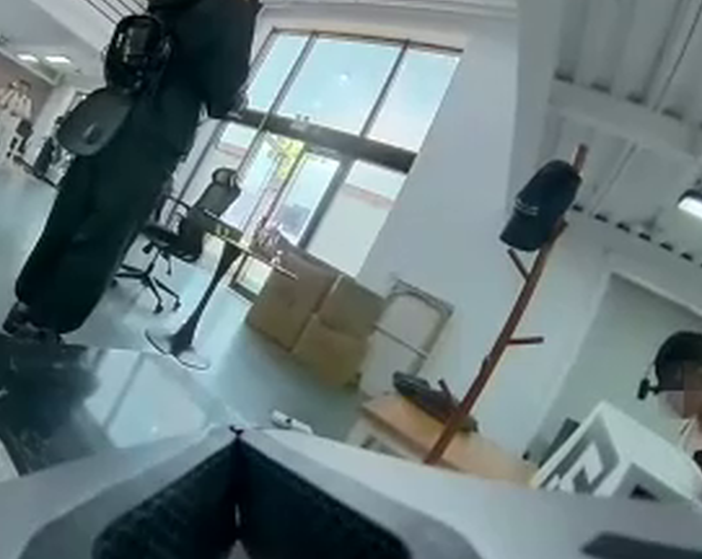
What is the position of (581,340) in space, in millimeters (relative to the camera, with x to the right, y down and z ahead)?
(2285, 618, 3862)

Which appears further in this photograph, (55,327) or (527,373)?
(527,373)

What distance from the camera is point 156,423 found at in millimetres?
347

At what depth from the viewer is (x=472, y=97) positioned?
4.450m

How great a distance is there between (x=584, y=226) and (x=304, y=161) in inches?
136.49

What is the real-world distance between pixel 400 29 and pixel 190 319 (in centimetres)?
470.4

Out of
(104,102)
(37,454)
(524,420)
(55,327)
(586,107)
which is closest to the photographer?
(37,454)

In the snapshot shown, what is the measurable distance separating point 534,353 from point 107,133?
4.090m

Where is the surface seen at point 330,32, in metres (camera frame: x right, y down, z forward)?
(-0.142, -3.665, 5.231)

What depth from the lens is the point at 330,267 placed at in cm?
397.1

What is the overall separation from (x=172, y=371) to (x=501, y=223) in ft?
13.822

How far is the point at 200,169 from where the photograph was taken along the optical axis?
215.48 inches

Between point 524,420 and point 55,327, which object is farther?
point 524,420

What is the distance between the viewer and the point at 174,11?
1020 mm

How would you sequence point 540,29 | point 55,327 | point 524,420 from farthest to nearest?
point 524,420 > point 540,29 > point 55,327

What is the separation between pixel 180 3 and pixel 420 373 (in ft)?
12.632

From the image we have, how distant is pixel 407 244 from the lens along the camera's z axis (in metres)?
4.431

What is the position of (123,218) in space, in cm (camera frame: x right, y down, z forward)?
(-75.1, -19.6, 114.0)

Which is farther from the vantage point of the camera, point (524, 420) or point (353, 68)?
point (353, 68)

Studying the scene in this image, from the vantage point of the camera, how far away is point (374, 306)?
12.811ft

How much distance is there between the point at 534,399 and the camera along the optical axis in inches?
152.25

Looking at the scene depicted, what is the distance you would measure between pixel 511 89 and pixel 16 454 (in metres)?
5.182

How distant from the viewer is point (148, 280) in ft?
8.792
